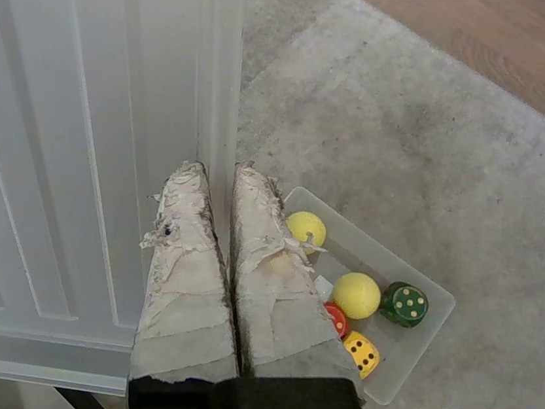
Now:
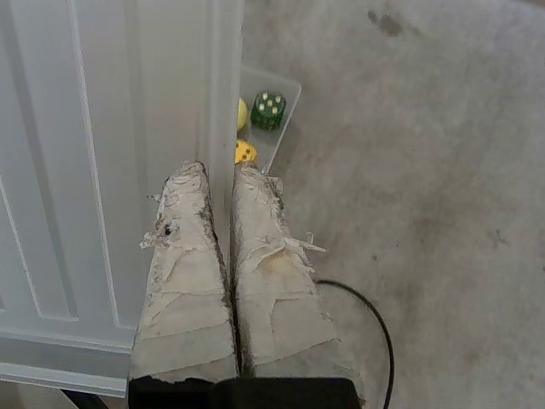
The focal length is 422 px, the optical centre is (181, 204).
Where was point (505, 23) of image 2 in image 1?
out of view
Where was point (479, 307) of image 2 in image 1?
out of view
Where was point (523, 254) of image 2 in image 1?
out of view
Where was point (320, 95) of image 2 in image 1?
[466, 296]
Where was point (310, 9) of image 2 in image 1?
[476, 183]
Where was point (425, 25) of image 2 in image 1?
out of view
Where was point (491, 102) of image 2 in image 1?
out of view
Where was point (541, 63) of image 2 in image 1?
out of view
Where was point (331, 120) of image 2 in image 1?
[472, 332]
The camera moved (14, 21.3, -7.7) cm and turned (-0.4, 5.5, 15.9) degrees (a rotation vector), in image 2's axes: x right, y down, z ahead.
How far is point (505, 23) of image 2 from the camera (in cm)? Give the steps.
Same point in image 1: out of view, so can't triangulate
Estimated depth ≈ 76.1 cm
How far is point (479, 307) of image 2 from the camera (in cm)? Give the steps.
Same point in image 1: out of view, so can't triangulate
Estimated depth ≈ 62.1 cm
